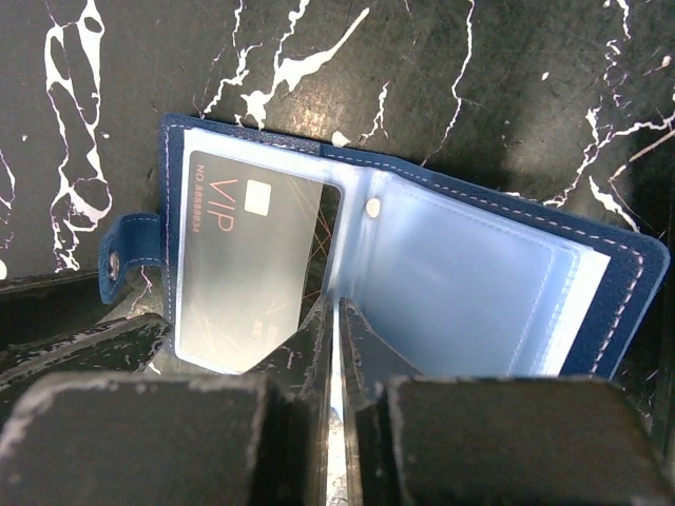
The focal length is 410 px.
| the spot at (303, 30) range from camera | 12.9 cm |
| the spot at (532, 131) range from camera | 12.3 cm |
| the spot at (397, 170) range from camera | 13.1 cm |
